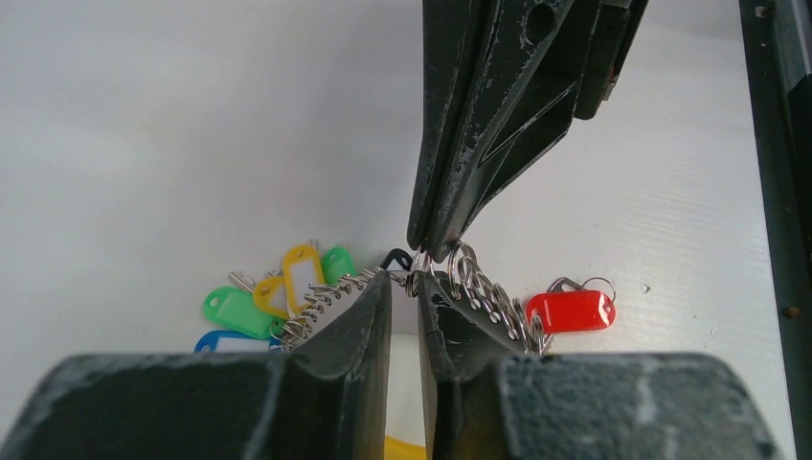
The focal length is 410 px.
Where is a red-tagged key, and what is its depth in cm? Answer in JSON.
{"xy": [570, 311], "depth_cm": 22.6}
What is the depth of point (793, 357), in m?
0.23
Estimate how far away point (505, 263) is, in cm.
24.7
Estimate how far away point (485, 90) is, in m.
0.12
